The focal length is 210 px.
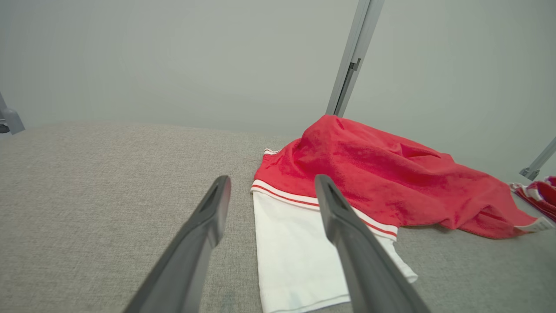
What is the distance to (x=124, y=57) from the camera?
517 mm

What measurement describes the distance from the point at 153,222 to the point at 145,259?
0.121ft

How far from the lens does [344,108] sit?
2.213ft

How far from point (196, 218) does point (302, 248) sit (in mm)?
142

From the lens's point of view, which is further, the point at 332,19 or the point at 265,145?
the point at 332,19

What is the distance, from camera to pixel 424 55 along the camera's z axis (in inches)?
23.90

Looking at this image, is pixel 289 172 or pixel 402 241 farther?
pixel 289 172

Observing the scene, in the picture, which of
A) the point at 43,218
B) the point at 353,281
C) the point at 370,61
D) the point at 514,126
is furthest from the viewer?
the point at 514,126

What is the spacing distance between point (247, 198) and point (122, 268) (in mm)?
123

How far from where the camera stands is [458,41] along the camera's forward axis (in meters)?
0.590

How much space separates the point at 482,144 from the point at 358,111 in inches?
20.90

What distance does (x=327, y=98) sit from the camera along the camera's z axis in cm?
63.9

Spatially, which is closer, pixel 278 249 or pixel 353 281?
pixel 353 281

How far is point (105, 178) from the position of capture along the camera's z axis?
236mm

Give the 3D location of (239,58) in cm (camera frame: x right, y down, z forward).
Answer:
(-9.7, -23.8, 55.4)

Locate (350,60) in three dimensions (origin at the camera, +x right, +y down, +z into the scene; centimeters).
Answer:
(20.3, -25.1, 59.6)

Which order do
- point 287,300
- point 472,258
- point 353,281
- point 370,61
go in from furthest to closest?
point 370,61, point 472,258, point 287,300, point 353,281

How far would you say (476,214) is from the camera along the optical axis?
0.241m

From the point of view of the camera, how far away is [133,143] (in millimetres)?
310

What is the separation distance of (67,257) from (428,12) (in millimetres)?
818

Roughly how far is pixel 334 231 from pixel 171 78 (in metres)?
0.604

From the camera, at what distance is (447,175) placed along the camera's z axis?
256 millimetres

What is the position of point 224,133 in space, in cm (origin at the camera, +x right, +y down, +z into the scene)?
(-9.4, -3.1, 38.5)
